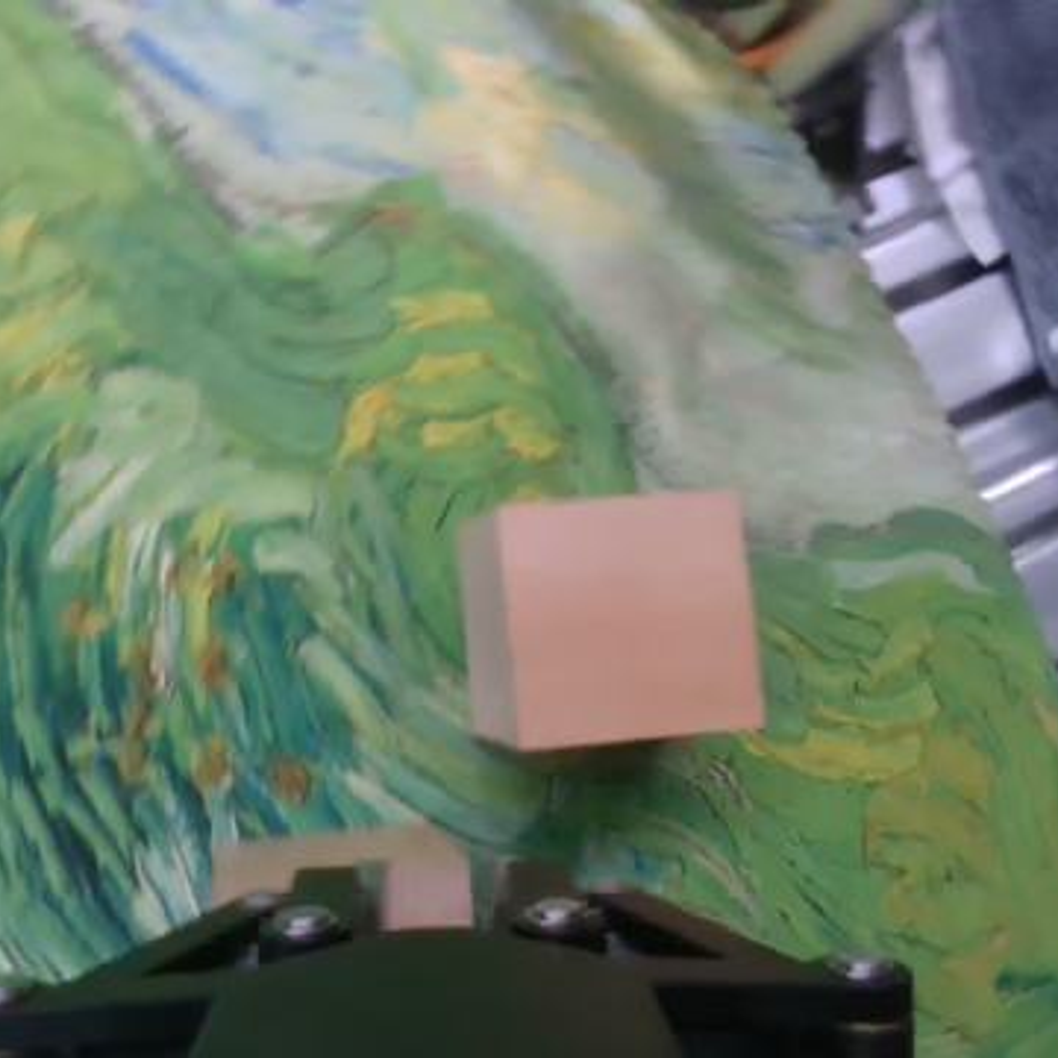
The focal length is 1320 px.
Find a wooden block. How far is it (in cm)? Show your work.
Position in the image: (612, 648)
Opposite edges: (598, 501), (621, 741)
Size in the image = √((621 - 598)² + (741 - 501)²) = 241 px
Actual size ≈ 5.6 cm
Distance = focal length × actual size / size in the image = 1320 × 5.6 / 241 = 30.7 cm
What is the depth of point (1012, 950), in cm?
38.4
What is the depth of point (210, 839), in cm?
34.7
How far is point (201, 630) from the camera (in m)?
0.352
